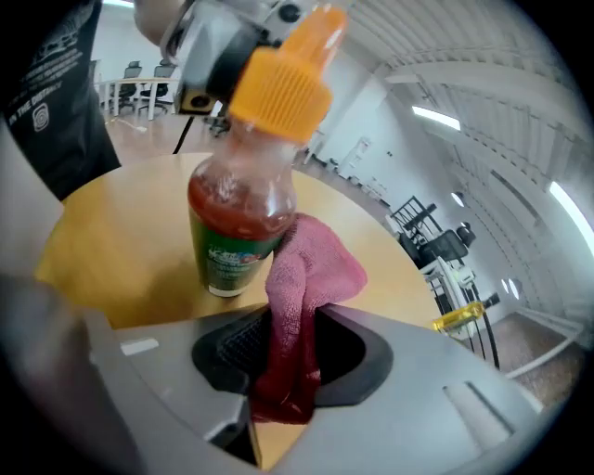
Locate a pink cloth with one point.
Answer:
(298,315)

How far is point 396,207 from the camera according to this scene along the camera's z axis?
15.275ft

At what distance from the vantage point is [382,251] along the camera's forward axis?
0.354m

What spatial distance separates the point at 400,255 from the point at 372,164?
4.332 meters

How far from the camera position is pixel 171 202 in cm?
15.3

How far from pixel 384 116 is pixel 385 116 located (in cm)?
2.7

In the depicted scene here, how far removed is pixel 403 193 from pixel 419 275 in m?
5.350

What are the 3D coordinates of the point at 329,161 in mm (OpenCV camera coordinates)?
(880, -1840, 3322)

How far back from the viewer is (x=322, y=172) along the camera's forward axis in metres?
3.213

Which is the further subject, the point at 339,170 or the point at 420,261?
the point at 339,170

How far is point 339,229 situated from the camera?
0.309 meters

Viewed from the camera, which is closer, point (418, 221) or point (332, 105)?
point (332, 105)

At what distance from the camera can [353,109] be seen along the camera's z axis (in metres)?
2.561

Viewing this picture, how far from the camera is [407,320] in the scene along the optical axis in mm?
229

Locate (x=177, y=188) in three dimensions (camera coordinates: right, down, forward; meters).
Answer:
(-0.177, -0.067, 0.168)

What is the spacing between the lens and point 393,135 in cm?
293.3

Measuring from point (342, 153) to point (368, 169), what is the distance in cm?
100.1

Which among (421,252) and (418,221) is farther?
(418,221)

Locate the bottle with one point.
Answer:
[244, 218]
